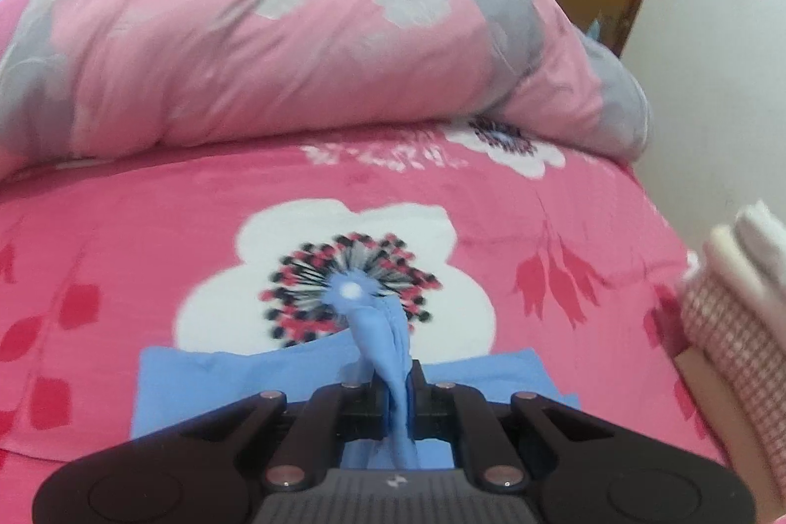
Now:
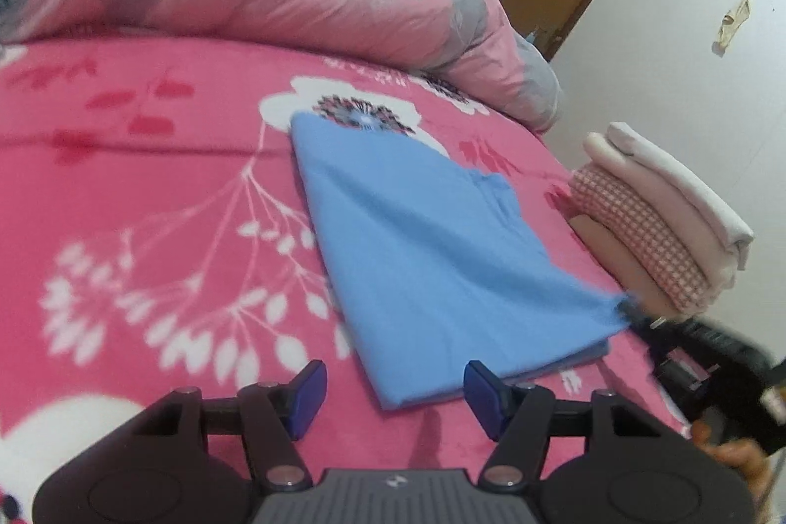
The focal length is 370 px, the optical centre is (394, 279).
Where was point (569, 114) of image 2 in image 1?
[655, 114]
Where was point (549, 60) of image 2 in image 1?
[621, 56]
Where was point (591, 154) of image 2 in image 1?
[714, 264]
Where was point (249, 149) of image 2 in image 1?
hidden
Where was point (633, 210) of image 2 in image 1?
[765, 369]
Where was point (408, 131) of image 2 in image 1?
[428, 286]
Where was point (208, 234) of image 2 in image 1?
out of view
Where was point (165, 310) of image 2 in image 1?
out of view
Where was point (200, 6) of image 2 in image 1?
[119, 129]
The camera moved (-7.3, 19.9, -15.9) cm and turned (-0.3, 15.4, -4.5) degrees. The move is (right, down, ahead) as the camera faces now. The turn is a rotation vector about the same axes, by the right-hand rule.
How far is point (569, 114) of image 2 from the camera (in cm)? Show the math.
Match in image 1: (655, 114)
Lens distortion: too large to triangulate
Depth by eye: about 160.1 cm
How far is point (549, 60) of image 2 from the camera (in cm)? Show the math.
Match in image 1: (621, 56)
Lens distortion: too large to triangulate
Depth by eye: about 171.0 cm
